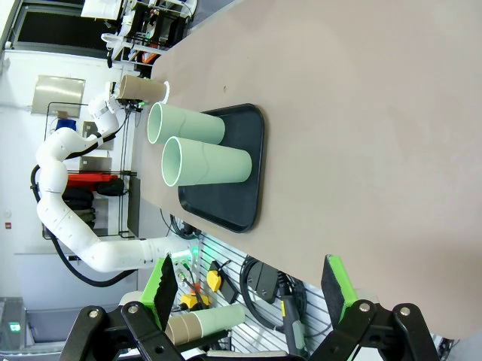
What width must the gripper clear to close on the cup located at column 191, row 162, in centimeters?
Something like 7.3 cm.
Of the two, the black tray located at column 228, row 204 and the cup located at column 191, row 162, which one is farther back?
The farther one is the black tray.
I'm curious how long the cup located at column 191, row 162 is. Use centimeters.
Looks like 17.3 cm.
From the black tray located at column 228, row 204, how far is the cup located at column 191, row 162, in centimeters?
I'd say 18.4 cm.
